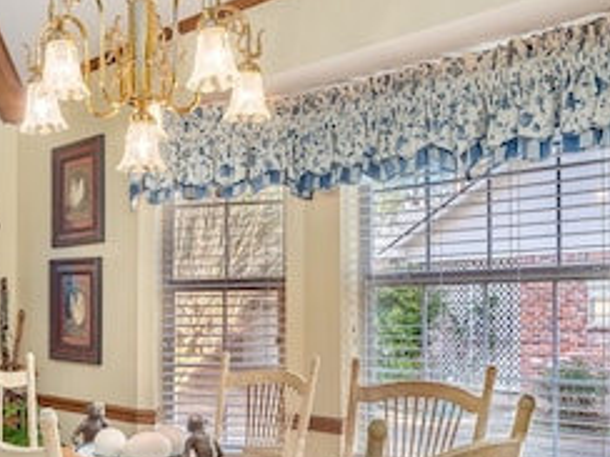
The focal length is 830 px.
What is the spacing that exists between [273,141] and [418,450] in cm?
148

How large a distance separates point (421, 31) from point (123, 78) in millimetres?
1252

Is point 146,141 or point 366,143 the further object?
point 366,143

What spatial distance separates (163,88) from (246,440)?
1.56 metres

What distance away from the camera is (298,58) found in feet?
11.1

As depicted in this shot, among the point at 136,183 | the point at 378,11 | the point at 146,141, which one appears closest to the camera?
the point at 146,141

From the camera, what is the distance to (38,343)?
4460mm

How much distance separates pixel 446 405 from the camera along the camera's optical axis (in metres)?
2.82

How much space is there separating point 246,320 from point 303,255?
424mm

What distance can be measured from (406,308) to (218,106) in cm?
120

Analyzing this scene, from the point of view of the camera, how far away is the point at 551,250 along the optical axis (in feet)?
10.6

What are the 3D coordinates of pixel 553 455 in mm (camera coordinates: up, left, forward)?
(-832, -870, 3191)

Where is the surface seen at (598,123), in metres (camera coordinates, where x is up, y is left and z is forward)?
(0.31, -0.87, 2.85)

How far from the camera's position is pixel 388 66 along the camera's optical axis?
3.37 m

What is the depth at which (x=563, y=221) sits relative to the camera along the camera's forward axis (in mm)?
3224

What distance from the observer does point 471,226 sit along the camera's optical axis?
135 inches

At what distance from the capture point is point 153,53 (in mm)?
2110

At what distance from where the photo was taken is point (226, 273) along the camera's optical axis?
3919mm

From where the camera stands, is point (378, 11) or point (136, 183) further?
point (136, 183)

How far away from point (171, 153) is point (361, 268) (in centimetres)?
100

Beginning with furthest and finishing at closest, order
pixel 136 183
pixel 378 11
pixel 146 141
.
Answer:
pixel 136 183 → pixel 378 11 → pixel 146 141

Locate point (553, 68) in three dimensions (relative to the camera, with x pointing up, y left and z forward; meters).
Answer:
(0.50, -0.77, 2.97)
